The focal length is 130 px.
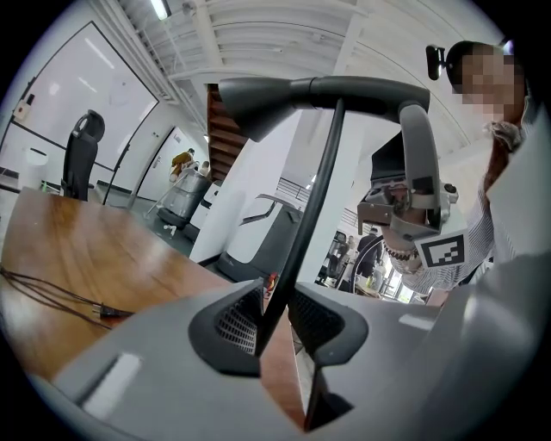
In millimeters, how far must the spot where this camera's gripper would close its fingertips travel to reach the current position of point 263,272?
1296

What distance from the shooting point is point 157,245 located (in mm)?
445

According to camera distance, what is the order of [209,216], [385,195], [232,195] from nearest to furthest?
[385,195], [209,216], [232,195]

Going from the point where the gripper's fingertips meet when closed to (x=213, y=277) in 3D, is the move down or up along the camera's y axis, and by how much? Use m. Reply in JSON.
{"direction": "down", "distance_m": 0.184}

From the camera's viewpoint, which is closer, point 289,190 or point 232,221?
point 232,221

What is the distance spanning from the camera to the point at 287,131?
2.30 m

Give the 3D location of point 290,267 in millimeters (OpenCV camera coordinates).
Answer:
(11, 34, 88)

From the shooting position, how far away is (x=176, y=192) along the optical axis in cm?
200.0

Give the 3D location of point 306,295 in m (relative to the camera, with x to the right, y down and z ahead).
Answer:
(0.021, 0.050, 0.077)

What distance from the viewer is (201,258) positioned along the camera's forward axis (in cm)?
117.7

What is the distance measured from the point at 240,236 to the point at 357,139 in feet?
5.15

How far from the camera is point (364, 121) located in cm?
105.3

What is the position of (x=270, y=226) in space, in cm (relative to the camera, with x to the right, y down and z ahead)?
(-4.7, 7.2, 137.8)

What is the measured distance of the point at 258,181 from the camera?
201.9 cm

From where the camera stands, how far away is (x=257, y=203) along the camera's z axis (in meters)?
1.48

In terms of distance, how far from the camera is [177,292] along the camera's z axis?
290mm

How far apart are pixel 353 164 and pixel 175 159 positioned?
3.61 m

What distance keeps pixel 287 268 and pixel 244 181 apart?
1.46m

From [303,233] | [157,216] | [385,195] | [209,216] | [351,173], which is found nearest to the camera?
[303,233]

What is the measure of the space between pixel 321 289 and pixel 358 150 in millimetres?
1363

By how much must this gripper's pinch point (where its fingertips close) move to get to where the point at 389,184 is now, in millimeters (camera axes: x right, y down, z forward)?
(149, -101, 32)

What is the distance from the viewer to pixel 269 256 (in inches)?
52.24

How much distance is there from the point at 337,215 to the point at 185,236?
2.06 m

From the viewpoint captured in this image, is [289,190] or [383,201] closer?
[383,201]

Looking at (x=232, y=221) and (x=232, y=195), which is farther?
(x=232, y=221)

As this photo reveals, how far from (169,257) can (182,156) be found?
10.856ft

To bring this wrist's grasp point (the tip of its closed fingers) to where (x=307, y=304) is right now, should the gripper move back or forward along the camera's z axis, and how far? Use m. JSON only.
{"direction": "back", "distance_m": 0.034}
